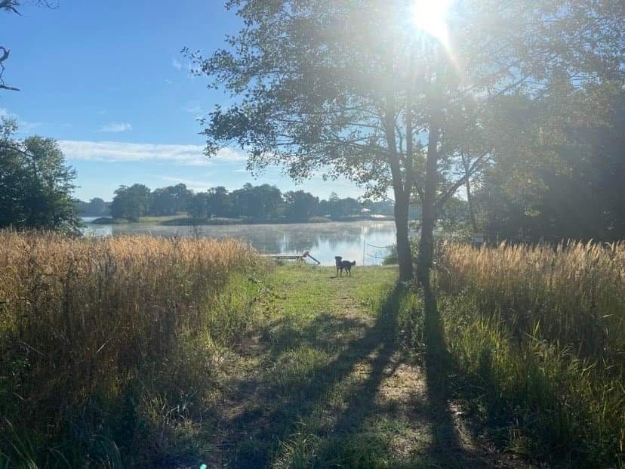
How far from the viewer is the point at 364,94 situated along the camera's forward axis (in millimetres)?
9617

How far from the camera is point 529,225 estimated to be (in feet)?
89.5

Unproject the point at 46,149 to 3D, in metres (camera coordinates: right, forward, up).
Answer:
(-17.01, 27.45, 5.45)

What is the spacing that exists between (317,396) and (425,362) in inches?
64.2

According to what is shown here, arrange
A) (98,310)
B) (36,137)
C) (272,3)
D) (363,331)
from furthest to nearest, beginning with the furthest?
(36,137), (272,3), (363,331), (98,310)

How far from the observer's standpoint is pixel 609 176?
72.5 ft

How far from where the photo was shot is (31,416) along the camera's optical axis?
3.25 m

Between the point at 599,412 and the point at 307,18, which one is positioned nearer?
the point at 599,412

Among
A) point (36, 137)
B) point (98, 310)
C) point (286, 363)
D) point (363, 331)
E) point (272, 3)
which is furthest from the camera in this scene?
point (36, 137)

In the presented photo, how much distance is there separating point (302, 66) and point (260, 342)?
5.96 metres

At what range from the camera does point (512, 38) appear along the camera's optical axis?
8.00 meters

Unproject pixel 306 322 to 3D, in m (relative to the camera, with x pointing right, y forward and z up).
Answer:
(-0.10, 6.99, -1.44)

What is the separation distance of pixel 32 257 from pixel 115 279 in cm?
104

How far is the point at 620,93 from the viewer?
9.97m

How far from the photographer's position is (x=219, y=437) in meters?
3.40

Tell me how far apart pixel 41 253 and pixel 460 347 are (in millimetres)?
5488

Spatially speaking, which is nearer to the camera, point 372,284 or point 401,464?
point 401,464

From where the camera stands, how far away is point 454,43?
8180 mm

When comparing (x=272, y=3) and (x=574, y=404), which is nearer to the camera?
(x=574, y=404)

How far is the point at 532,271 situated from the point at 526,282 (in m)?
0.22

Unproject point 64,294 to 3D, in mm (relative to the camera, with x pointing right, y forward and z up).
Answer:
(-2375, 4113, -578)

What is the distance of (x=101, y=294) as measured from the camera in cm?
435

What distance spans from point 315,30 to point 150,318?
22.5 ft
